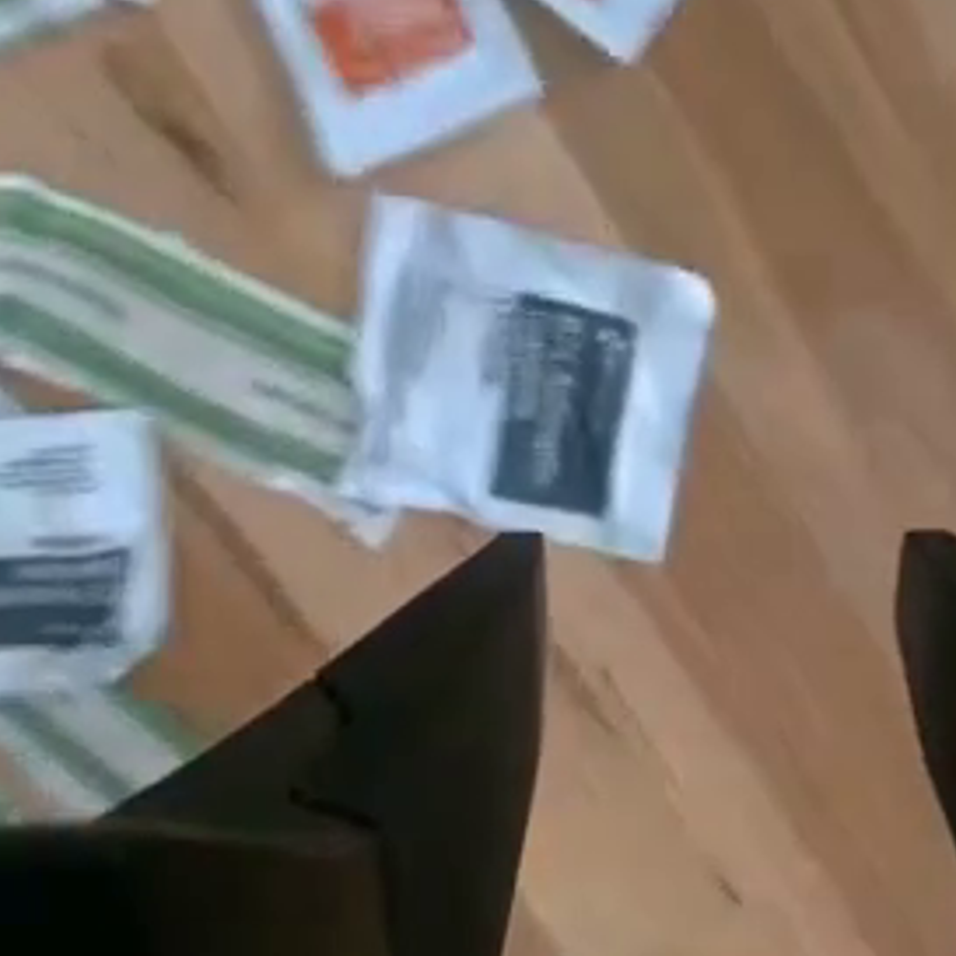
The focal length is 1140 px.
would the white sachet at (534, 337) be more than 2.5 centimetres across Yes
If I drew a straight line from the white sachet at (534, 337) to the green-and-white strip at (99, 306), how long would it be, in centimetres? ~7 centimetres
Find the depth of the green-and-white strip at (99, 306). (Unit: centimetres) ~19 centimetres
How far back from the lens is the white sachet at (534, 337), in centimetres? ~18 centimetres
